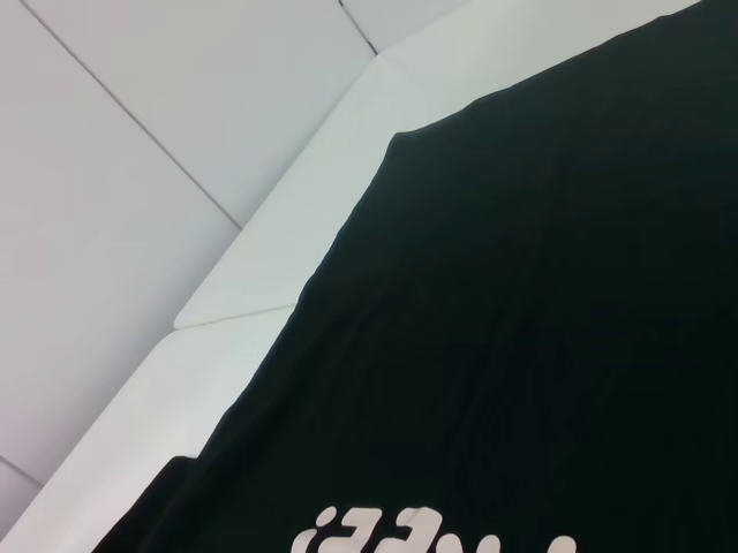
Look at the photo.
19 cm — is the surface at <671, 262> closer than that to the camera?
no

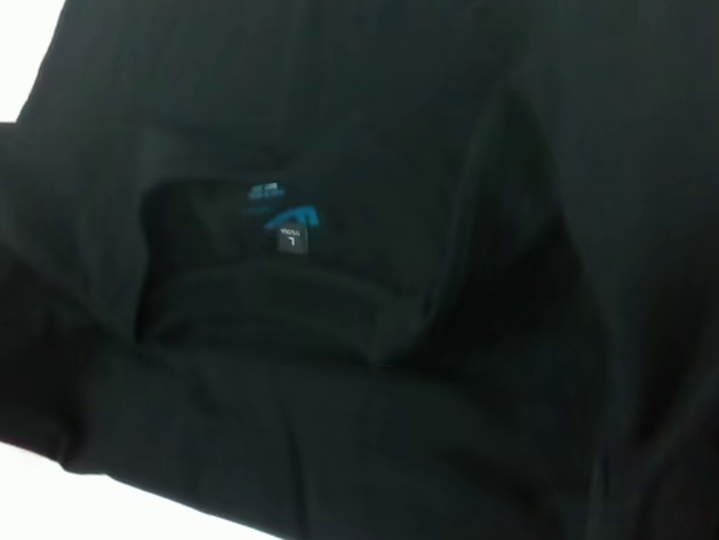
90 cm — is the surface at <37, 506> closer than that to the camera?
yes

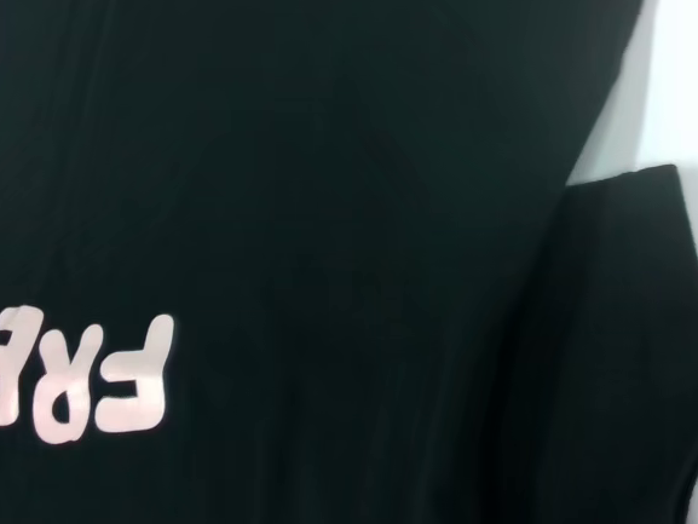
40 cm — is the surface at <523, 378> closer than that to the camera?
yes

